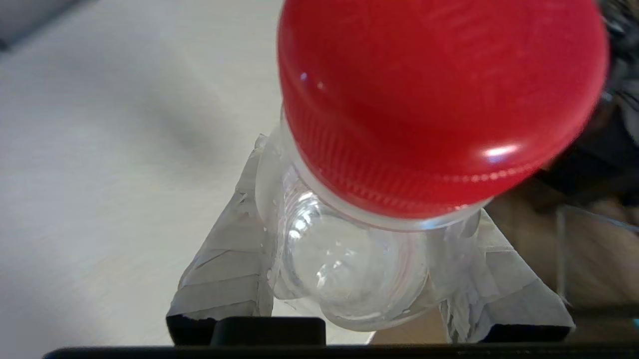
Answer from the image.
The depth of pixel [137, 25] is 40.7 centimetres.
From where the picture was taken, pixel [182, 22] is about 41.8 centimetres away.
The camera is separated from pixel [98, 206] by 31.9 centimetres.
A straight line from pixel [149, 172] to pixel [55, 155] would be 9.9 centimetres long.
